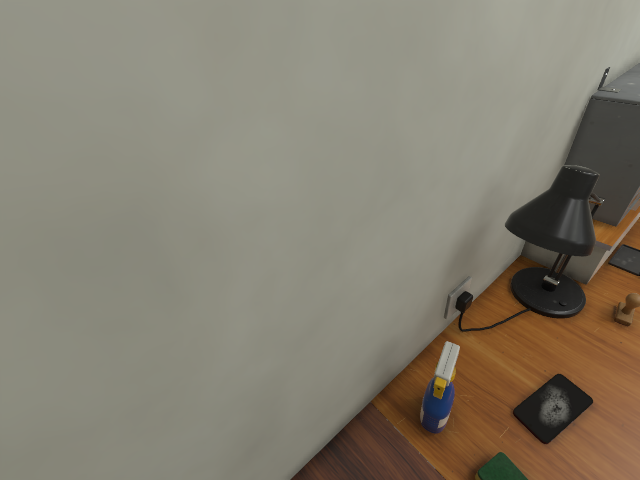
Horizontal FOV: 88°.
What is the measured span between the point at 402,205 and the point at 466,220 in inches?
9.13

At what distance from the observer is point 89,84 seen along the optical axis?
185mm

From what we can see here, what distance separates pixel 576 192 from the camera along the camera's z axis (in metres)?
0.517

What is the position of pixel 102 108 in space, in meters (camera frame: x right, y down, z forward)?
(-0.128, -0.077, 0.193)

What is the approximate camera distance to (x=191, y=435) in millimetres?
379

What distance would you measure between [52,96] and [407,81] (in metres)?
0.306

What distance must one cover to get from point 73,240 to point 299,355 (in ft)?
1.031

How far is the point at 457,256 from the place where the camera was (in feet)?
2.195

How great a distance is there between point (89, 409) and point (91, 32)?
28.3 centimetres

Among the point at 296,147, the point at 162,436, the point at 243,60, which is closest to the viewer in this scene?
the point at 243,60

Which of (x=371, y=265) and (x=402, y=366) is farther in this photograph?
(x=402, y=366)

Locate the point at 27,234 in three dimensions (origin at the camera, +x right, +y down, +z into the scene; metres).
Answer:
(-0.175, -0.003, 0.197)

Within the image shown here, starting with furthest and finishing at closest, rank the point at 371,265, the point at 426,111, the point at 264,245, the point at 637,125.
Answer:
1. the point at 637,125
2. the point at 371,265
3. the point at 426,111
4. the point at 264,245

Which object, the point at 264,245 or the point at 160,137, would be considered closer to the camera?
the point at 160,137

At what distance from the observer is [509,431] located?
0.644 m

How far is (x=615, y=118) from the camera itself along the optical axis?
74.2 cm

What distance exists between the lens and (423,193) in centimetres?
47.2

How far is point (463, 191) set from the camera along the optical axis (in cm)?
55.4

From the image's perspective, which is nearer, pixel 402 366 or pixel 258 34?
pixel 258 34

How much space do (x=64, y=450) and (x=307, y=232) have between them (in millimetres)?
286

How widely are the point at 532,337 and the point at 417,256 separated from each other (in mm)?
470

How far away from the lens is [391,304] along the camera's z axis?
1.865 feet

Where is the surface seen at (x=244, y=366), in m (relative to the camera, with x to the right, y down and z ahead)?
(-0.088, 0.148, 0.385)
